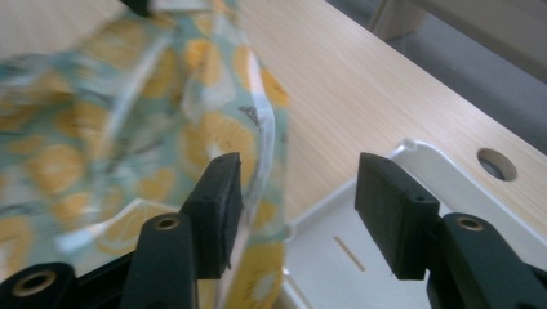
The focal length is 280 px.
i need the depth for point (93, 241)
No need to be exact.
=> 20 centimetres
Which is farther out, point (439, 72) or point (301, 250)?
=> Point (439, 72)
If you measured straight from point (330, 287) to point (439, 72) with a ruler, what would you get? No need to be exact.
=> 193 centimetres
which one closer to camera, point (383, 85) or point (516, 32)?
=> Point (383, 85)
Compute the depth of point (35, 120) in camera coordinates. No need to be exact.
=> 24 centimetres
How far from the camera would you say point (330, 287) is? No need to be exact.
=> 22 centimetres
